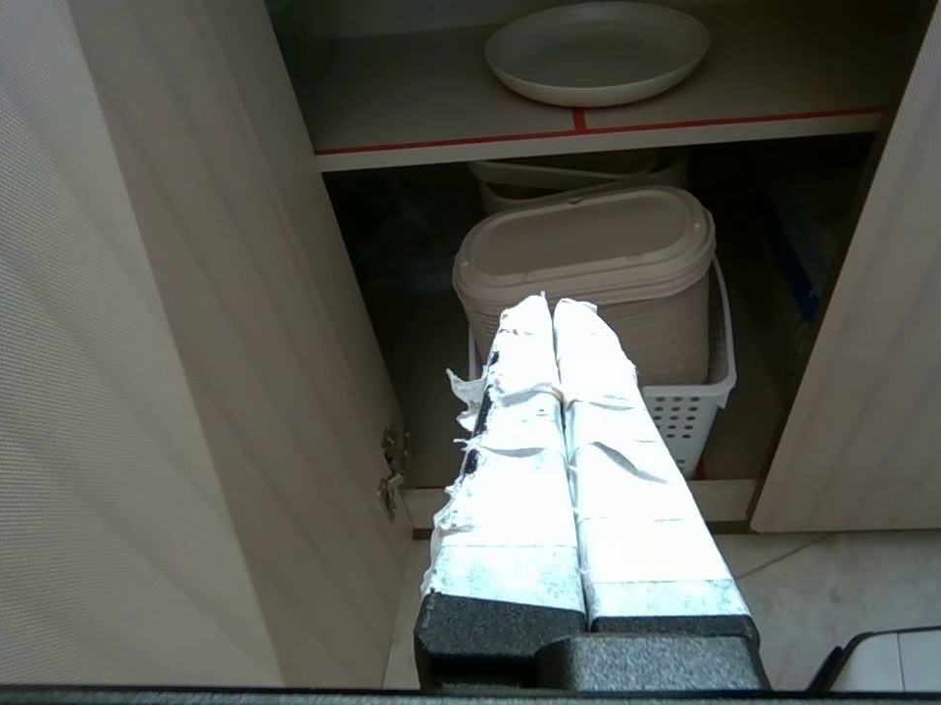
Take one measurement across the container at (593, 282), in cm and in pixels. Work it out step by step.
Real size ~ 23.2 cm
Edge pixels: (454, 275), (708, 288)
Apparent size = sqrt((708 - 454)**2 + (288 - 275)**2) = 254 px
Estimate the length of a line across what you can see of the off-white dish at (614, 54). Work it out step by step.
Real size ~ 19.9 cm
Edge pixels: (485, 54), (704, 54)
Apparent size = 704 - 485 = 219 px
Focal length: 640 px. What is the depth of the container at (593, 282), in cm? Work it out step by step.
Depth = focal length * real size / apparent size = 640 * 23.2 / 254 = 58.5 cm
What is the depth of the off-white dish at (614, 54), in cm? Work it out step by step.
Depth = focal length * real size / apparent size = 640 * 19.9 / 219 = 58.2 cm
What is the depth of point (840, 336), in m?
0.505
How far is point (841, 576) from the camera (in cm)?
73.5
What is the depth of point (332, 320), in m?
0.546
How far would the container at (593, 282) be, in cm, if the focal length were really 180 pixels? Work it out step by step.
Depth = focal length * real size / apparent size = 180 * 23.2 / 254 = 16.4 cm
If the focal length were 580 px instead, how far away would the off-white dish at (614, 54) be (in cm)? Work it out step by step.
Depth = focal length * real size / apparent size = 580 * 19.9 / 219 = 52.7 cm
